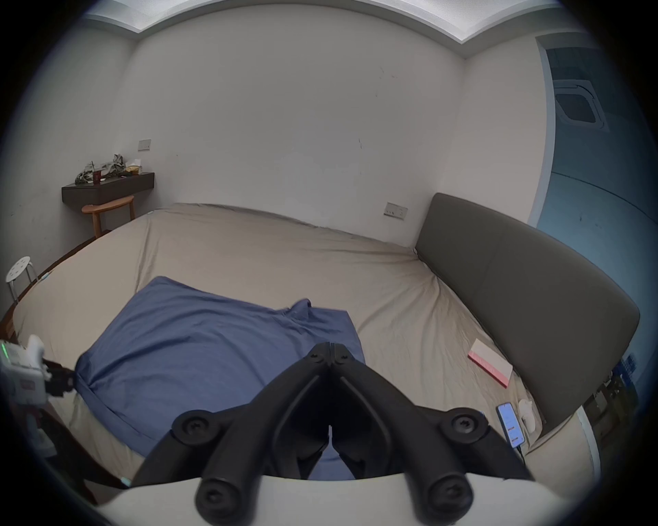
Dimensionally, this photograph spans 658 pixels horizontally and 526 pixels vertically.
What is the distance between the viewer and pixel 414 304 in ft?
2.49

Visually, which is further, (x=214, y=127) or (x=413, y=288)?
(x=214, y=127)

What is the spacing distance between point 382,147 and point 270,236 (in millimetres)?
961

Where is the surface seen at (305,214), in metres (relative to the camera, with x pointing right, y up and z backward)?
(-0.170, 0.354, -1.371)

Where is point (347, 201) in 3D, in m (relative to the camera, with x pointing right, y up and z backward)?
(0.134, 0.444, -1.338)

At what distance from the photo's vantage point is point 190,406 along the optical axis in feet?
0.78

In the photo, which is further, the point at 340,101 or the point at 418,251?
the point at 418,251

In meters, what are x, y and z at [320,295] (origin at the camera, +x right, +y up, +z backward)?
(-0.027, -0.109, -0.672)

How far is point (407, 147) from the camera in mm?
1160

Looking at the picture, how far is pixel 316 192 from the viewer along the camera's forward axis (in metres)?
1.30

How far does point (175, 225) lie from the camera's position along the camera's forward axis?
0.86 meters

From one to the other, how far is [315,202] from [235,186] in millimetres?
596

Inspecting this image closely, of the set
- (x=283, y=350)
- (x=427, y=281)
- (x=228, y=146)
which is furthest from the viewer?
(x=228, y=146)

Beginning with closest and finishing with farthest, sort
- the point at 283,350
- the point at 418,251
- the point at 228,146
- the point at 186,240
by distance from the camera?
the point at 283,350, the point at 186,240, the point at 228,146, the point at 418,251

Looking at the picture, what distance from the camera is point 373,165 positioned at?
1.22 metres

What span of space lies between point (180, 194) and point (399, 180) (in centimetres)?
170.3

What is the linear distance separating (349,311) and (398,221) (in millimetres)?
1037

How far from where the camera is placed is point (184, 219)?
0.97 meters

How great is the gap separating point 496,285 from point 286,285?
0.89 m

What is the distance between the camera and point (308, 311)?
543 mm

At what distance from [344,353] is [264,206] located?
139.3cm

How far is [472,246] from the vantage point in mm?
850

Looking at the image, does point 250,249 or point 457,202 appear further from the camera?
point 457,202
